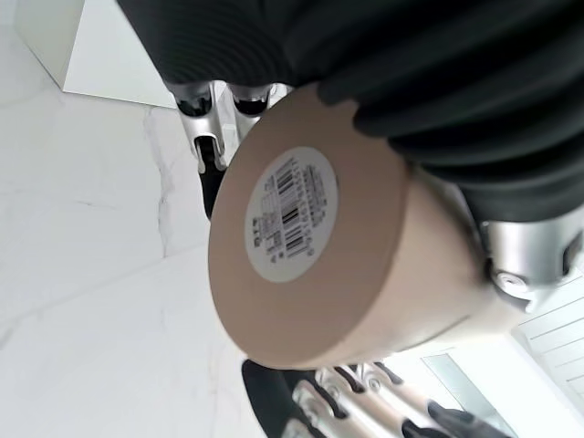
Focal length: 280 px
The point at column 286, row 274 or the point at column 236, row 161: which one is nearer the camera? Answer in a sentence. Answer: Checking the point at column 286, row 274 against the point at column 236, row 161, the one with less depth is the point at column 286, row 274.
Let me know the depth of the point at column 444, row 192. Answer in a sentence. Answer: The point at column 444, row 192 lies at roughly 6.8 cm from the camera.
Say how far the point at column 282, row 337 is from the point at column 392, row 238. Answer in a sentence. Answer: The segment joining the point at column 282, row 337 and the point at column 392, row 238 has a length of 4.0 cm.
